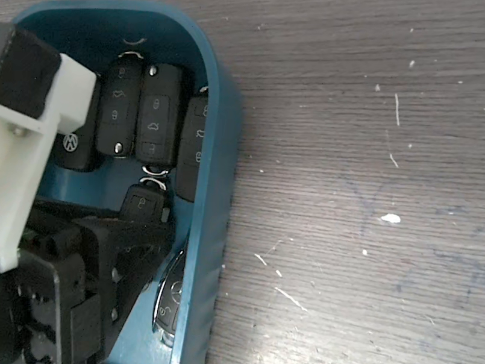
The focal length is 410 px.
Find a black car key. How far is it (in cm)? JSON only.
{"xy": [122, 79], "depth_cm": 26.8}
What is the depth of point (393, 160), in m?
0.225
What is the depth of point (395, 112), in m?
0.227
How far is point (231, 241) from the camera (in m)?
0.259
